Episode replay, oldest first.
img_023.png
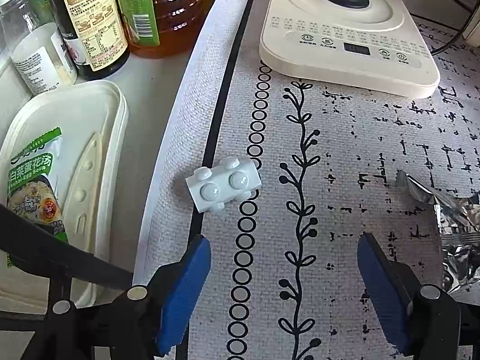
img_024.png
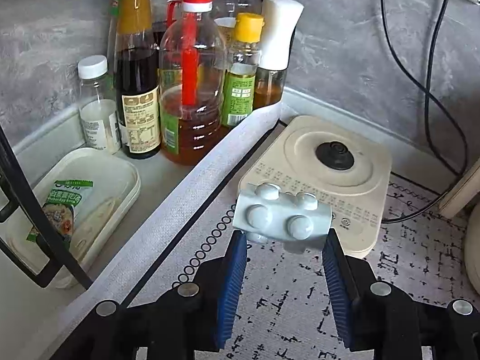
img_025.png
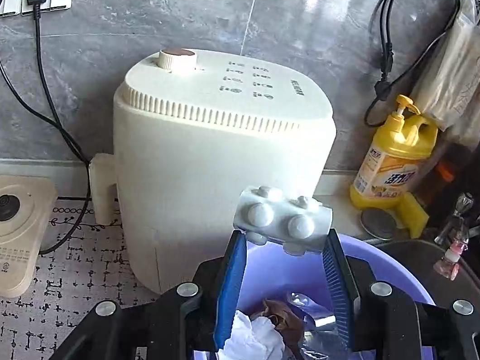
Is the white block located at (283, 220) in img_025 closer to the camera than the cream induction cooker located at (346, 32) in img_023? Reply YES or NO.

YES.

